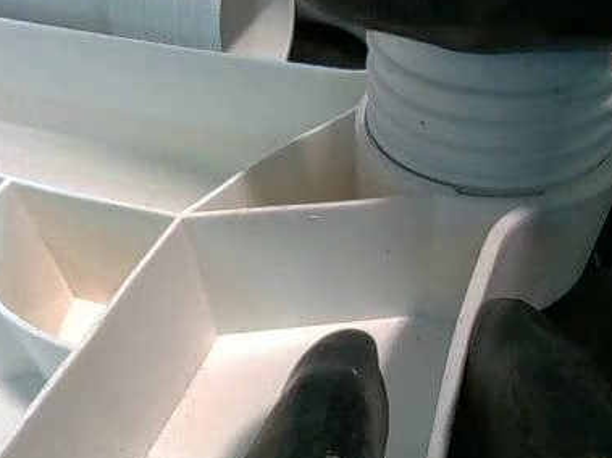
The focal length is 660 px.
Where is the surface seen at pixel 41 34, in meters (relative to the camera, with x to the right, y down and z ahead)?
(-0.066, -0.048, 0.174)

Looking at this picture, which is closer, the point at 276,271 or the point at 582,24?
the point at 582,24

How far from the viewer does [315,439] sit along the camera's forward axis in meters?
0.067

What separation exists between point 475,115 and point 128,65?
105 millimetres

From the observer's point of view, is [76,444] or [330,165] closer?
[76,444]

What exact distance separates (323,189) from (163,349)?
47 mm

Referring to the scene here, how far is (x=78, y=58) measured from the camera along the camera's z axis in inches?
6.80

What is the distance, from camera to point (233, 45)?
0.582ft

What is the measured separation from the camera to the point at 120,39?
16.7 centimetres

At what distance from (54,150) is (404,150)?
0.122 metres

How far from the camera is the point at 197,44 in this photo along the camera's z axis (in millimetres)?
169

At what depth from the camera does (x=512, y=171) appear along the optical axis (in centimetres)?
11.0

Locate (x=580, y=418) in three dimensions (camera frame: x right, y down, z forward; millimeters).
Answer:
(27, 19, 62)

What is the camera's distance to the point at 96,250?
0.143m

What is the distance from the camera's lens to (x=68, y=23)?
0.189m

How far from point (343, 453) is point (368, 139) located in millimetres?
73

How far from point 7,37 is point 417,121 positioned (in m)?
0.123

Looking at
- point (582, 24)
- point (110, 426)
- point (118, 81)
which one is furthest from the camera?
point (118, 81)

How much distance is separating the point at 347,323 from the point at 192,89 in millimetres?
82

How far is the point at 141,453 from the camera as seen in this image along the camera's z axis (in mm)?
117

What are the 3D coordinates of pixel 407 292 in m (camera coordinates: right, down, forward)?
(0.020, 0.012, 0.125)

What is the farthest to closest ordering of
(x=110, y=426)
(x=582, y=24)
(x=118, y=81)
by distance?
(x=118, y=81)
(x=110, y=426)
(x=582, y=24)

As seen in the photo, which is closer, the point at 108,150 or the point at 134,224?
the point at 134,224
